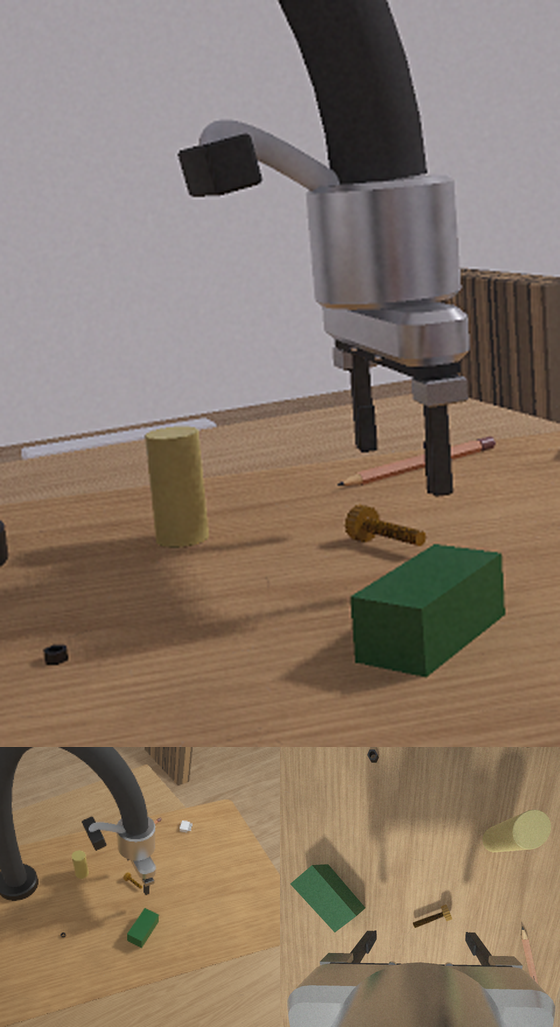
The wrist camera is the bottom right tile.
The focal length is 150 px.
1 centimetre forward along the gripper axis — would that still leave it short of the bolt? Yes or no?
yes
Camera view: the block left or right of the gripper?
left
Checking alignment with the bolt: does the arm go left or right?
right
How far from the camera would you say the block is? No need to be exact. Write numbers in words.
seventeen centimetres
